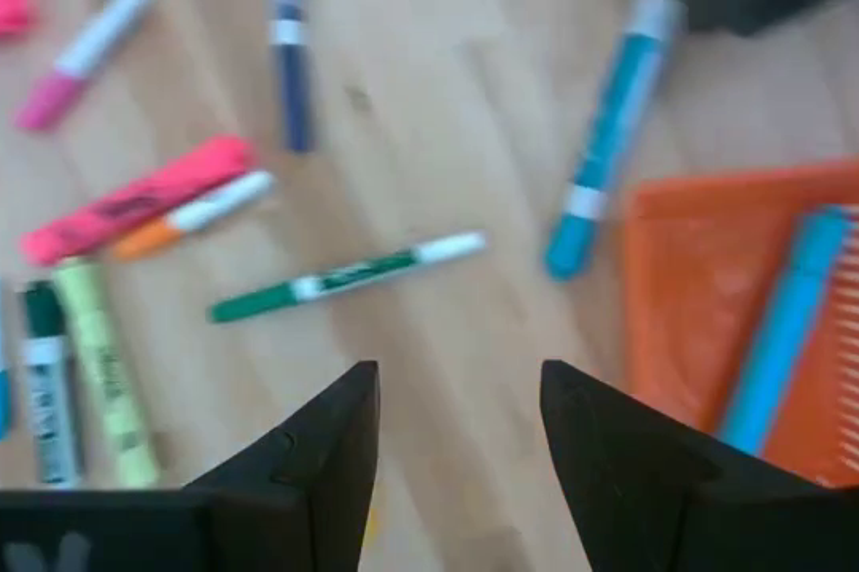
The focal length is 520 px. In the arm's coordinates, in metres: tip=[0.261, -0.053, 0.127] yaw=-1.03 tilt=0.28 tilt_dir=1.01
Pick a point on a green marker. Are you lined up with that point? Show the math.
Green marker: pixel (345, 277)
Spot straight below the gripper: (471, 297)
Gap right in the picture ≈ -0.058 m
Gap up in the picture ≈ 0.009 m
Picture right, in the arm's axes = (cos(yaw), sin(yaw)) = (cos(-1.03), sin(-1.03)) = (0.515, -0.857)
Picture up, in the arm's axes = (-sin(yaw), cos(yaw)) = (0.857, 0.515)
Move = gap right × picture right + gap up × picture up = -0.058 × (0.515, -0.857) + 0.009 × (0.857, 0.515) = (-0.022, 0.054) m
New position = tip + move = (0.261, -0.053) + (-0.022, 0.054) = (0.239, 0.001) m
Length of the move = √((-0.022)² + 0.054²) = 0.058 m
Lined up (within 0.02 m)? 0.058 ≥ 0.02, so no
